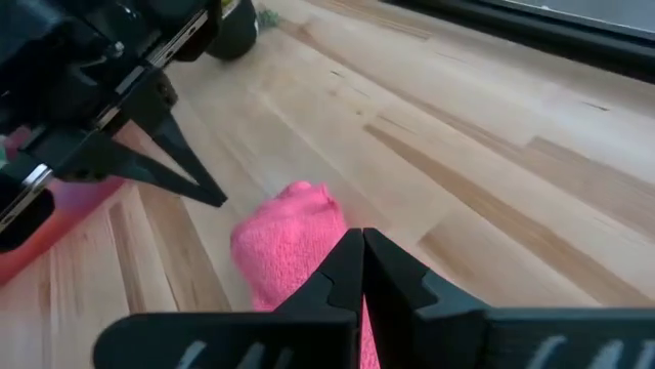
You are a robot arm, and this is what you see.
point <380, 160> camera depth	275 millimetres
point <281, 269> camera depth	213 millimetres
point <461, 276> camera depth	206 millimetres
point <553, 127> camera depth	231 millimetres
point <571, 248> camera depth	190 millimetres
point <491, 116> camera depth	256 millimetres
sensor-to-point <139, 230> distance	354 millimetres
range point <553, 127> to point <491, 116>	42 millimetres
